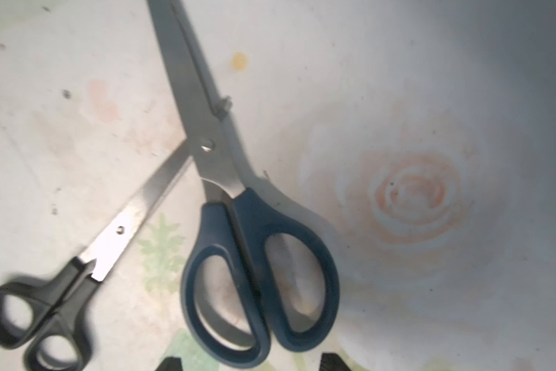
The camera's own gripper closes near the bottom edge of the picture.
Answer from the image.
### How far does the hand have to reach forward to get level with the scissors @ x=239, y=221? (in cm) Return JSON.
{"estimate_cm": 3.5}

